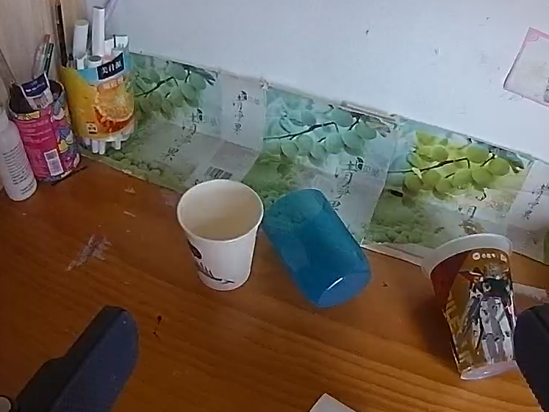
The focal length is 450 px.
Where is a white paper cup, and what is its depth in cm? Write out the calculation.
Location: (220, 214)
Endpoints: (208, 181), (246, 280)
Apparent size = √((246 - 208)² + (280 - 181)²) = 106 px
True size ≈ 9.6 cm
Depth = focal length · true size / apparent size = 450 · 9.6 / 106 = 40.8 cm
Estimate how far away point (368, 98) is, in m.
0.473
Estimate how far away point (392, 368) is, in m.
0.369
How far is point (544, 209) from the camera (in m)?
0.483
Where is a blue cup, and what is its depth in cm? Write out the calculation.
Location: (326, 264)
Endpoints: (284, 195), (349, 299)
Apparent size = √((349 - 284)² + (299 - 195)²) = 123 px
True size ≈ 11.3 cm
Depth = focal length · true size / apparent size = 450 · 11.3 / 123 = 41.3 cm
